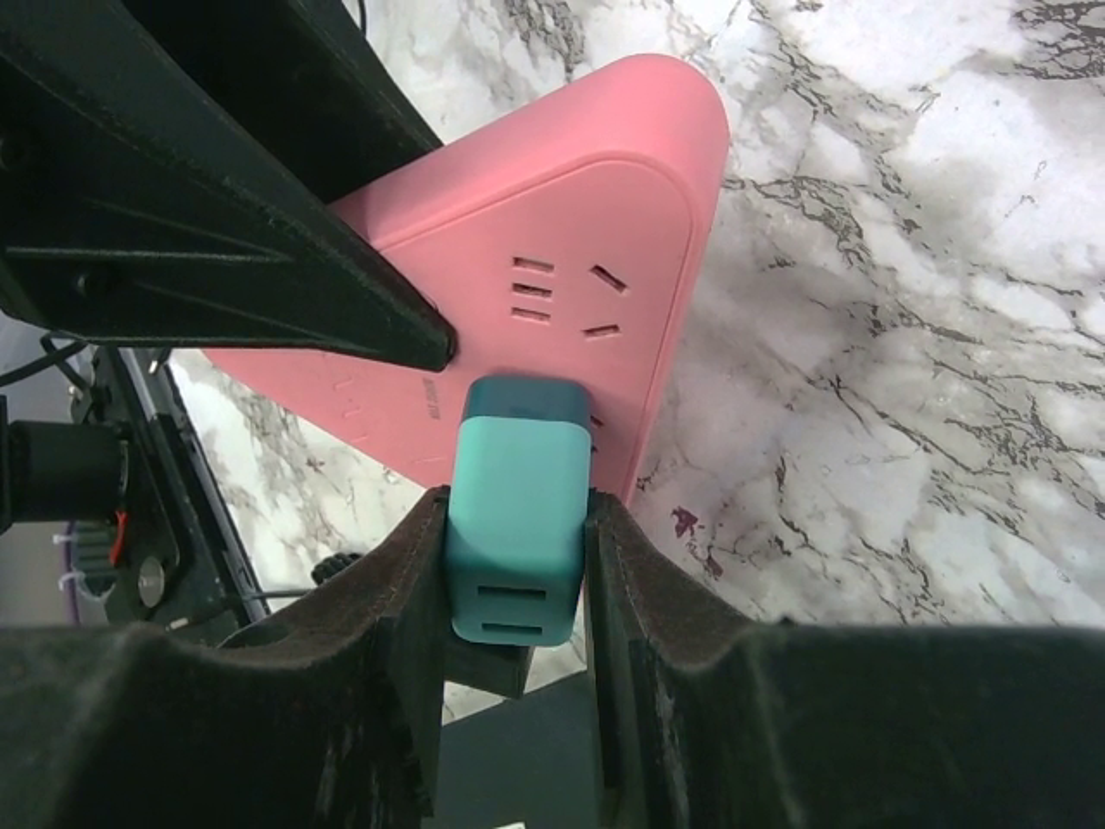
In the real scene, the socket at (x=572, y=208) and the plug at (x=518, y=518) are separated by 5.5 centimeters, point to point.
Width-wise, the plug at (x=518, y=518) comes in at 2.5 centimeters.
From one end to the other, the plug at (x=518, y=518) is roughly 5.4 centimeters.
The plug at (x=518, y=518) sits 12.2 centimeters from the camera.
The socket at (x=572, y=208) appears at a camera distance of 11.2 centimeters.
